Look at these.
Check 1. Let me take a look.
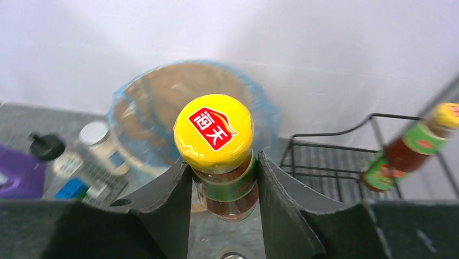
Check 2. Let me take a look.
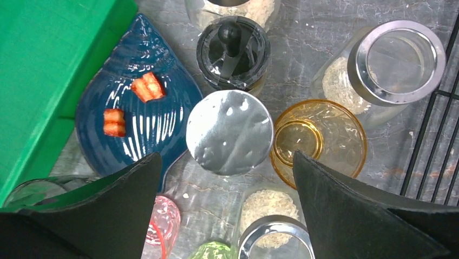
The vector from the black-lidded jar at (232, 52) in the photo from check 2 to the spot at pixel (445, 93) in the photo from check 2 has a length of 0.27 metres.
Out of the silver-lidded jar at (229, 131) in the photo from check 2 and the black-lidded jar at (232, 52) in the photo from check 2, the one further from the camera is the black-lidded jar.
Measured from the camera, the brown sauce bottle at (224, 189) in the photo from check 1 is 0.12 metres away.
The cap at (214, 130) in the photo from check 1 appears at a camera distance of 0.10 metres.
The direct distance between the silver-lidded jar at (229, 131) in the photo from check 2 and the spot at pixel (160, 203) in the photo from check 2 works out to 0.20 metres.
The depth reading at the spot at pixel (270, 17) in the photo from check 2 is 0.26 metres.
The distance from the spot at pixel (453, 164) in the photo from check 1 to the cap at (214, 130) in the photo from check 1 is 0.55 metres.
